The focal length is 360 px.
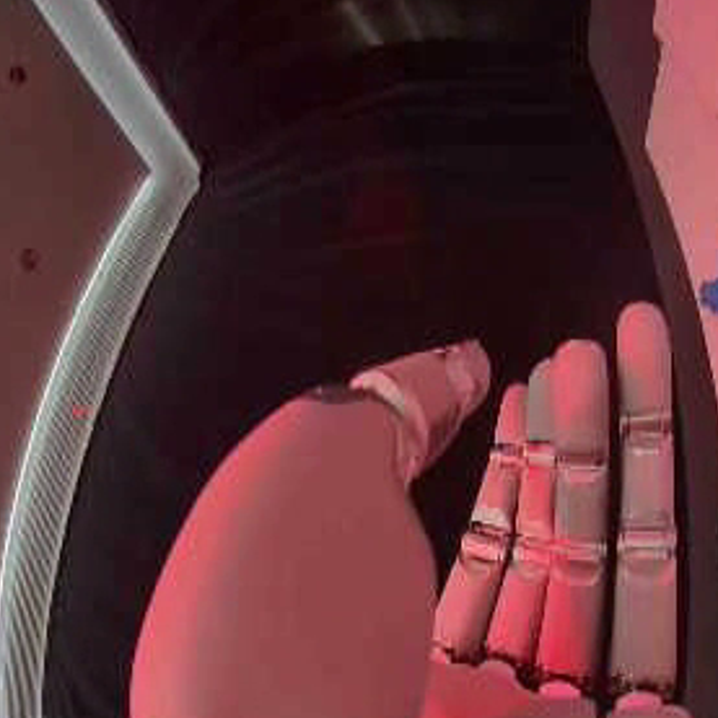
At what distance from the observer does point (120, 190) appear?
5.480 feet

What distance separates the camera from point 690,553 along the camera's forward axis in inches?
7.98

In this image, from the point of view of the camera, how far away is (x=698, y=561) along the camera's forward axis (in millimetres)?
187

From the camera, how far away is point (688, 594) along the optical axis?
19.2cm

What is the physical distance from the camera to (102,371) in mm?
1268

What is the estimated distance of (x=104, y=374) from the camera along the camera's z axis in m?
1.272
